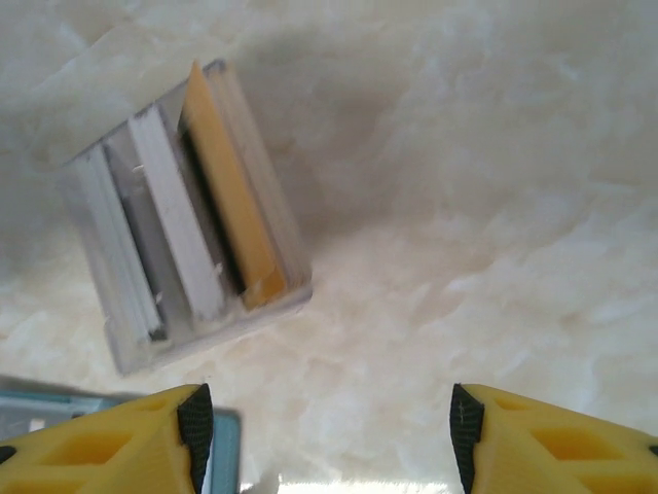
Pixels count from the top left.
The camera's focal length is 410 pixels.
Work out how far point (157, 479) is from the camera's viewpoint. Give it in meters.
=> about 0.068 meters
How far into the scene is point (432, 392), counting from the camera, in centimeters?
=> about 20.0 centimeters
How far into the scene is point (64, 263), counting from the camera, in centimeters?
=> about 23.8 centimeters
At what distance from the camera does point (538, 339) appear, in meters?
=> about 0.194 meters
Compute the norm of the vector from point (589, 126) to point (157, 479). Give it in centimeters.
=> about 22.5 centimeters
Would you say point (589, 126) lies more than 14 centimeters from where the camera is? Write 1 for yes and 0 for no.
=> 1
